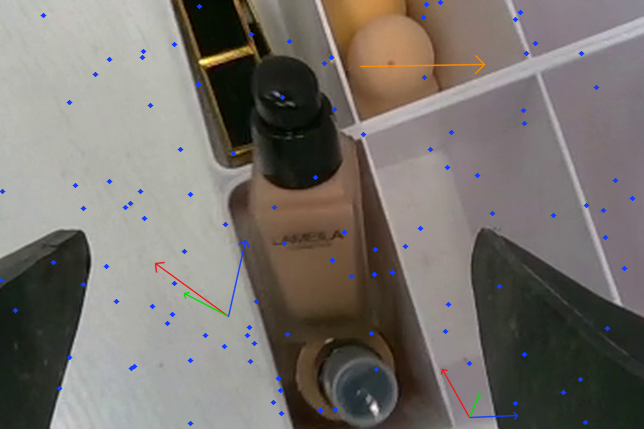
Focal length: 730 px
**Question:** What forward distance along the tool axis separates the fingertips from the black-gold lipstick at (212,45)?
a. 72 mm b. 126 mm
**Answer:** b. 126 mm

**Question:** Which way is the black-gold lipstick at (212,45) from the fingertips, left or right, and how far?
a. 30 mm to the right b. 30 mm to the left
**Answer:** b. 30 mm to the left

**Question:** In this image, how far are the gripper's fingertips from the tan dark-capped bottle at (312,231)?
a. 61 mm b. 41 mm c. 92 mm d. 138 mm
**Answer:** a. 61 mm

